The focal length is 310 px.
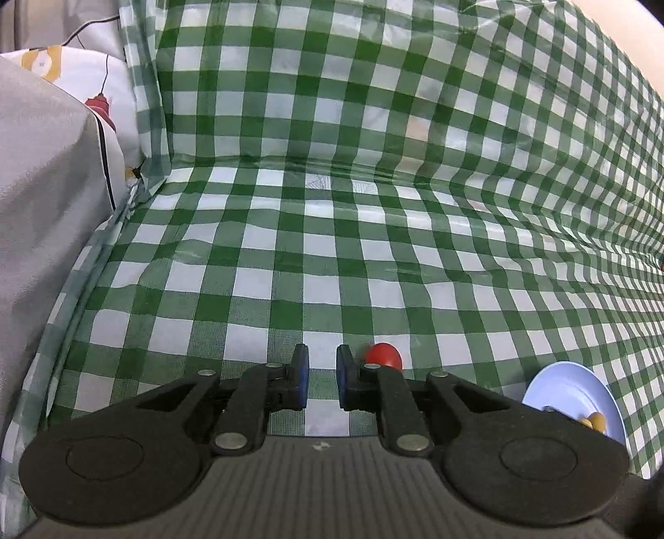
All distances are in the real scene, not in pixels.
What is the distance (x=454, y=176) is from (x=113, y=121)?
0.454m

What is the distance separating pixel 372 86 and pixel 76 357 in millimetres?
425

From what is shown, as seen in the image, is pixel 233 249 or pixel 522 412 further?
pixel 233 249

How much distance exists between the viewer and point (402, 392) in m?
0.083

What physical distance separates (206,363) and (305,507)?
192 mm

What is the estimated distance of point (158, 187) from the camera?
0.321m

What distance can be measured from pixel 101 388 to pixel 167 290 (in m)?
0.104

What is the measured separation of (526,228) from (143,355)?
0.526 m

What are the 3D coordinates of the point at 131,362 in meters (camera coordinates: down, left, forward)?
(0.065, 0.147, 0.196)

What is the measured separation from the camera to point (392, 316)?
0.901 feet

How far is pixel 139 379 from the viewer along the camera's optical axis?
19.0cm

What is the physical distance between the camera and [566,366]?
0.237 m

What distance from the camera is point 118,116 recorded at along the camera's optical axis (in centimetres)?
24.4

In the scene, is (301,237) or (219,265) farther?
(301,237)

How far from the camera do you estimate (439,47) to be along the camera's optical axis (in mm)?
288

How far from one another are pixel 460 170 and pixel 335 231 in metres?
0.231

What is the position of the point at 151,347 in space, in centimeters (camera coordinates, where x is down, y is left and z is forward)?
(5.5, 13.4, 20.9)

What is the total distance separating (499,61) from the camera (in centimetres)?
29.9

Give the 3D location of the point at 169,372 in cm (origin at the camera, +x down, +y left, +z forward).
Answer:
(7.1, 11.5, 20.0)

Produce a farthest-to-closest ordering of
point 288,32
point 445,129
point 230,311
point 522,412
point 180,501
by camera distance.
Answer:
point 445,129 → point 288,32 → point 230,311 → point 522,412 → point 180,501

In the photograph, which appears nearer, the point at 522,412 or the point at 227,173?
the point at 522,412

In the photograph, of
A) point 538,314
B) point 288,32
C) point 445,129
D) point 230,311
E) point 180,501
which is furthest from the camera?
point 445,129

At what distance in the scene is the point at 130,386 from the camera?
0.185 m
